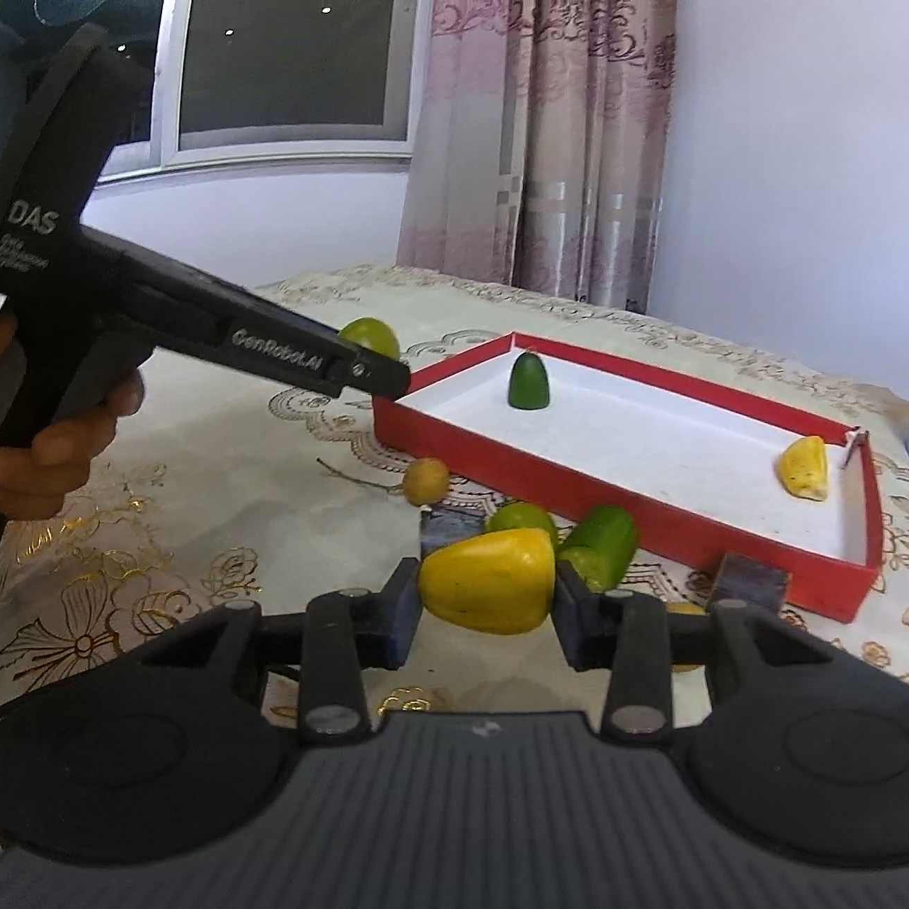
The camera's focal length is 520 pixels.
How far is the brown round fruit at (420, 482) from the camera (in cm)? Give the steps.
Physical span ≈ 2.5 cm
Opposite edges: (403, 482), (449, 482)
Span in the image = 449 − 403 = 46 px
Depth = focal length × physical span ÷ span in the image = 520 × 2.5 ÷ 46 = 28.3 cm
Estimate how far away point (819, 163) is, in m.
0.900
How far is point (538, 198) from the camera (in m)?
1.014
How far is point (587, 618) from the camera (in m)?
0.098
